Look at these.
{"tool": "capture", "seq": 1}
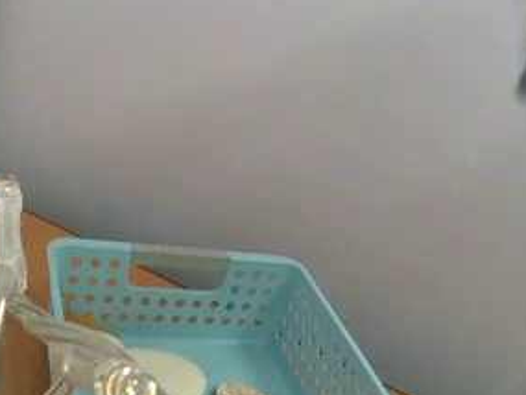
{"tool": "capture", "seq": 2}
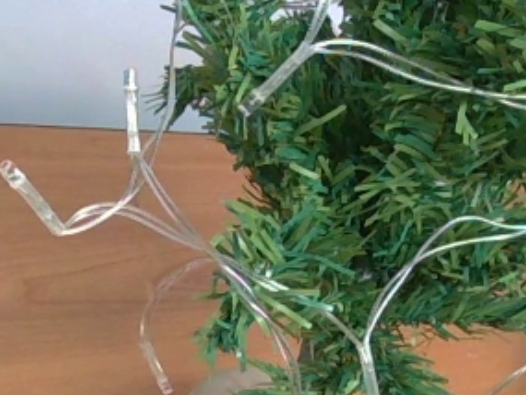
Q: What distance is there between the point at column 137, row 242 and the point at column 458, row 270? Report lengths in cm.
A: 31.1cm.
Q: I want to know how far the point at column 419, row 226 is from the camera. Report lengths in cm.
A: 25.8cm.
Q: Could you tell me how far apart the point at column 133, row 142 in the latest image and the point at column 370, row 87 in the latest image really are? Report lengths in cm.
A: 7.3cm.
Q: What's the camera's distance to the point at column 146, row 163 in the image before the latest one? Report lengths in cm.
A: 74.0cm.
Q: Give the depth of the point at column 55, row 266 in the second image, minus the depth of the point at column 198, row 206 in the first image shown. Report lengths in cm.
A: -24.6cm.
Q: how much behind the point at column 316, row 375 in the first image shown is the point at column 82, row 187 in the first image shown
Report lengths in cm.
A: 23.0cm.
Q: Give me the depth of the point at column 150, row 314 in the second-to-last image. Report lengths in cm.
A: 57.5cm.
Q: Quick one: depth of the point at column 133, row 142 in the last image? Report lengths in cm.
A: 22.6cm.
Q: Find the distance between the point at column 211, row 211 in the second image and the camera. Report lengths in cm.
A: 60.3cm.
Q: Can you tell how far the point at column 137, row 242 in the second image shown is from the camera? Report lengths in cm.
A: 53.7cm.
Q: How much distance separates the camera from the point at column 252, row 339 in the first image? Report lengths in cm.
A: 61.4cm.
